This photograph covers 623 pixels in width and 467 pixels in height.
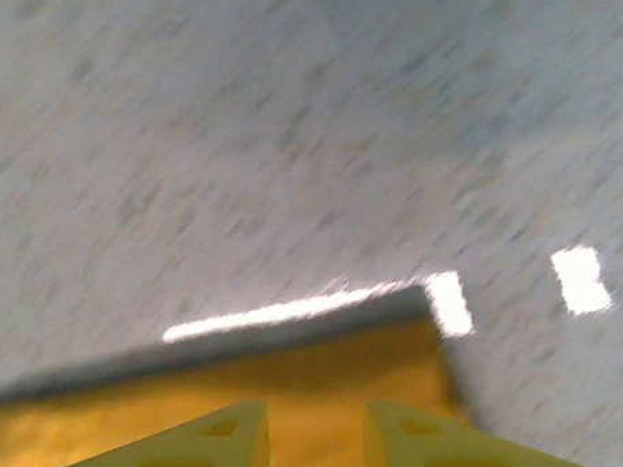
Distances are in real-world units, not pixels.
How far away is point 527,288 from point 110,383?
12.6 cm

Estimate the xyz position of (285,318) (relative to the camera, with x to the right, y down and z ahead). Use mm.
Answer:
(-7, 23, 146)

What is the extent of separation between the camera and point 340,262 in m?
0.136

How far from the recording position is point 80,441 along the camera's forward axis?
17.4cm

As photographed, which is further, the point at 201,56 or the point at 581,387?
the point at 581,387

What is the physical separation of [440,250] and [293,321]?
1.75 inches

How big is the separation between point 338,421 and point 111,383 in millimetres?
72

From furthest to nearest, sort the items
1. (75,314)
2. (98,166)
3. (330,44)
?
(75,314) > (98,166) > (330,44)

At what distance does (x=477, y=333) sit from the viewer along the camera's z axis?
0.140 m

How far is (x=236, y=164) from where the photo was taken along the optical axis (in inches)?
5.06

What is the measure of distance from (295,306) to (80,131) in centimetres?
7.1

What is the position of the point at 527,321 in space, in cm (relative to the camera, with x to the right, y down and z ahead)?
(5.5, 2.2, 13.6)

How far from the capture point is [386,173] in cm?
12.4

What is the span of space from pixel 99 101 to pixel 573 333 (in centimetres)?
13.1

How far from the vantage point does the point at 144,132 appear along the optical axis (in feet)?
0.421

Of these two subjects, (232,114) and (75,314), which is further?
(75,314)

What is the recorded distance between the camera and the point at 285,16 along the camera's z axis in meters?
0.112

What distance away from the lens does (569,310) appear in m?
0.133

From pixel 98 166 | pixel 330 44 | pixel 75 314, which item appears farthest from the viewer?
pixel 75 314

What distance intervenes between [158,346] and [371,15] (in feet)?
0.357

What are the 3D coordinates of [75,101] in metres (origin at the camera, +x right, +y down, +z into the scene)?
(-0.057, -0.032, 0.127)

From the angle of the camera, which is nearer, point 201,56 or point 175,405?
point 201,56

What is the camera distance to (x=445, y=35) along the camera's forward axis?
0.109m
